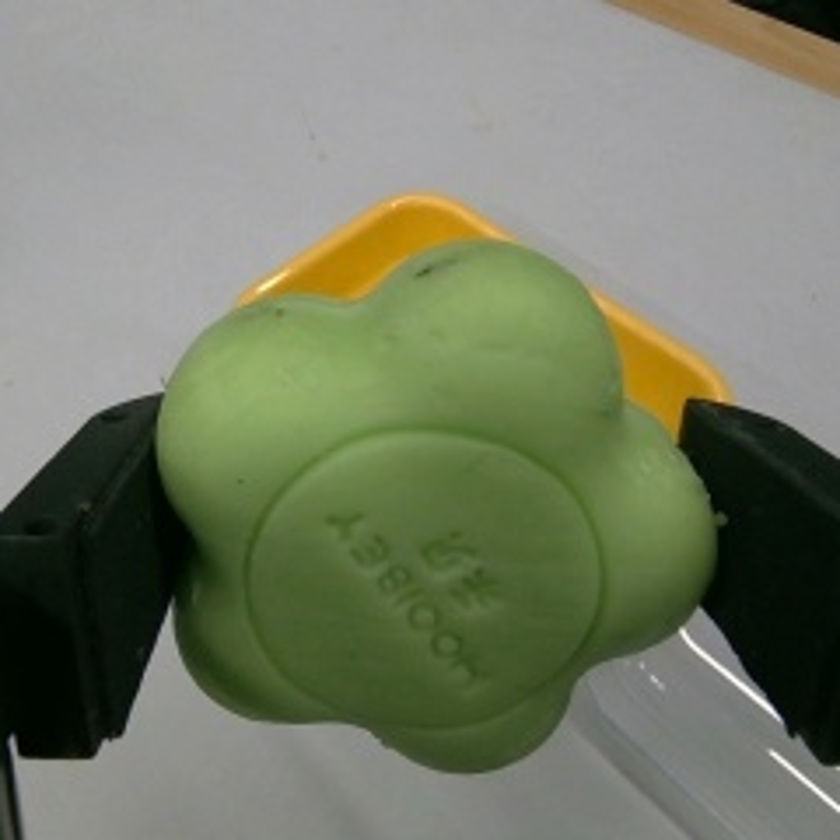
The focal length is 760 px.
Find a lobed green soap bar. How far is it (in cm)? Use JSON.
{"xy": [442, 509], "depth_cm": 7.1}
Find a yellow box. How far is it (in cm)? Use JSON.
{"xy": [407, 222], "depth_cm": 25.0}
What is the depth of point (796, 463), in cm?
7.7
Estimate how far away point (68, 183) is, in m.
0.310
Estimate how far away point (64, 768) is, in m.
0.187
